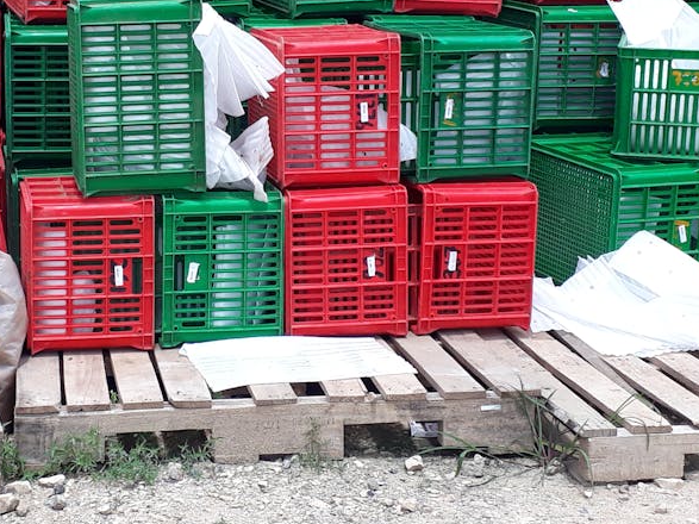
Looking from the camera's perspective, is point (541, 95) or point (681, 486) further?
point (541, 95)

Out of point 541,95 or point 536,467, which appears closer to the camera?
point 536,467

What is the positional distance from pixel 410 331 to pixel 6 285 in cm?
168

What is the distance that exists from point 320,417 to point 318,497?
0.36m

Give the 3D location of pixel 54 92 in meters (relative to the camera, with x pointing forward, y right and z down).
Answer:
(6.55, -1.32, -0.76)

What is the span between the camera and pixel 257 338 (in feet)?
19.6

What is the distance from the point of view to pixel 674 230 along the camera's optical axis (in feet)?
22.3

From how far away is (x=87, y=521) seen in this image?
496 cm

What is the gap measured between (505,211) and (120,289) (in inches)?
63.7

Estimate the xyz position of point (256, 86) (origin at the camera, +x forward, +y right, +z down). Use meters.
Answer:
(5.81, -0.36, -0.69)

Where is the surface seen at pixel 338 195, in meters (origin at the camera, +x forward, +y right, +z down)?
(5.97, -0.04, -0.27)

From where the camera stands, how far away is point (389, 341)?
6182 millimetres

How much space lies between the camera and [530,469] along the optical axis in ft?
18.4

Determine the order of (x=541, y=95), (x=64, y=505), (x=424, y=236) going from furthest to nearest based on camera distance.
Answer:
(x=541, y=95), (x=424, y=236), (x=64, y=505)

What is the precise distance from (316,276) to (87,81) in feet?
4.00

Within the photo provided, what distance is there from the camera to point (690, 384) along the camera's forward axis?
5.99m

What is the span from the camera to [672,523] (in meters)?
5.21

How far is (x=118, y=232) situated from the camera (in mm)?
5759

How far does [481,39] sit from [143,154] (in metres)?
1.50

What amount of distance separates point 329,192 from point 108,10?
1.16 meters

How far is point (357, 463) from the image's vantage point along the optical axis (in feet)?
18.2

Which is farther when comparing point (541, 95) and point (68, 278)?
point (541, 95)

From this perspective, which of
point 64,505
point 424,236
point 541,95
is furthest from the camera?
point 541,95
